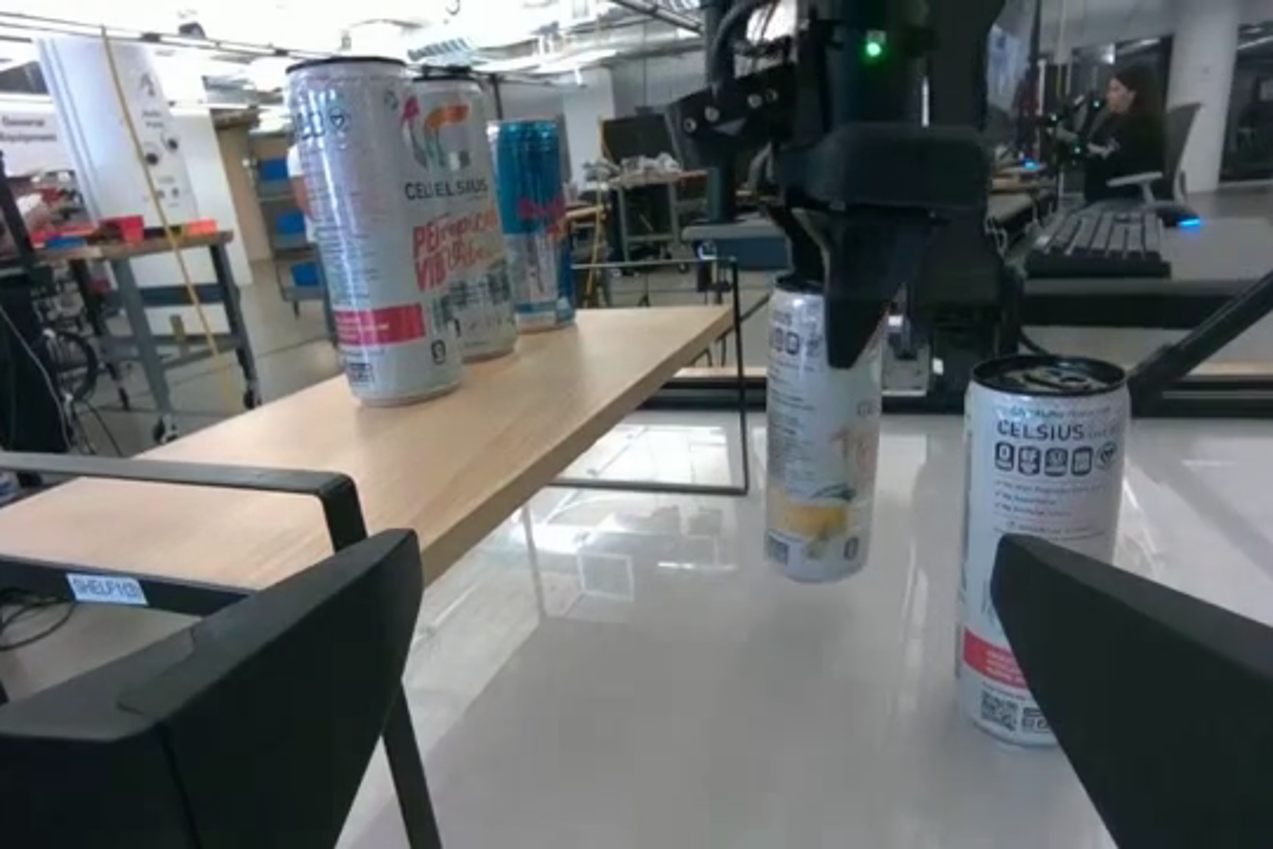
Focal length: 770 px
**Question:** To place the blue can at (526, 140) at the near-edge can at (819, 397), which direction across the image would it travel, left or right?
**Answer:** right

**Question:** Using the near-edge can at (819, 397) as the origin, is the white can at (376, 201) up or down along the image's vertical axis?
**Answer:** up

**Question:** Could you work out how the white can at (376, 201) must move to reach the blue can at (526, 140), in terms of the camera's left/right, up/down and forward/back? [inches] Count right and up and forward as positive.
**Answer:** [1.9, 3.2, 5.4]

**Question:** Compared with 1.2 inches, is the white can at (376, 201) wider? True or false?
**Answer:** true

